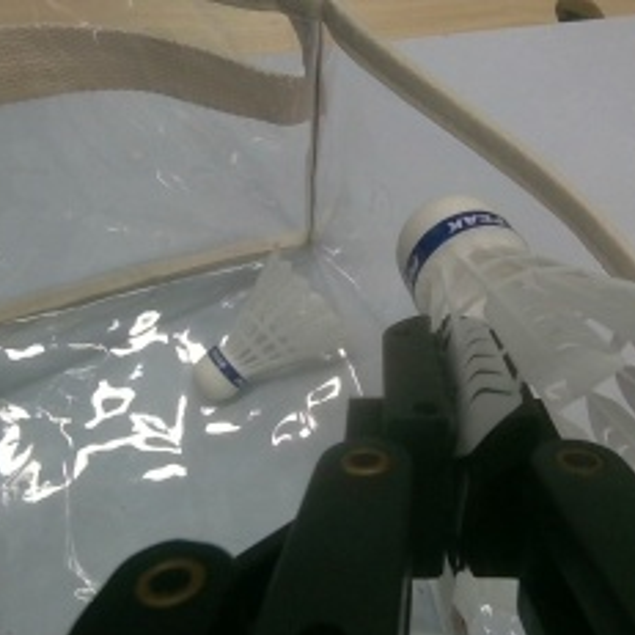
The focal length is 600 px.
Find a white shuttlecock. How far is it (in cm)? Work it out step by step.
Pixel: (287, 325)
Edges: (208, 398), (315, 291)
Span in pixels = sqrt((315 - 208)^2 + (398 - 291)^2) = 151 px
Physical span: about 7.9 cm
Distance = focal length * physical span / span in pixels = 600 * 7.9 / 151 = 31.4 cm
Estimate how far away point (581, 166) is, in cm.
43.1
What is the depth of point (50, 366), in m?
0.302
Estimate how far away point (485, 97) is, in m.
0.424
